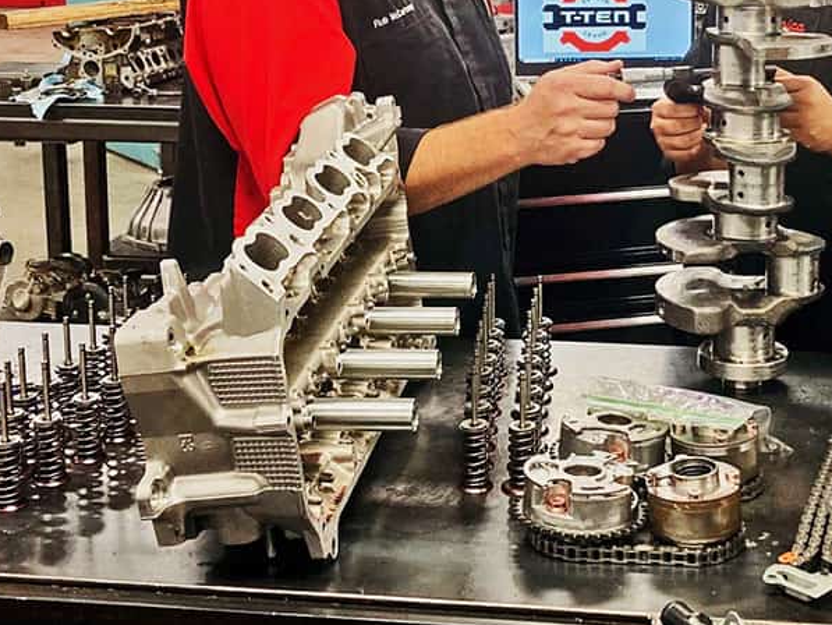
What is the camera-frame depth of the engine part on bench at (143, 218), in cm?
425.4
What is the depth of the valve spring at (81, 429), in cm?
142.9
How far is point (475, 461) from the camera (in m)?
1.378
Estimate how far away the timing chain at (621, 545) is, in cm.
122.5
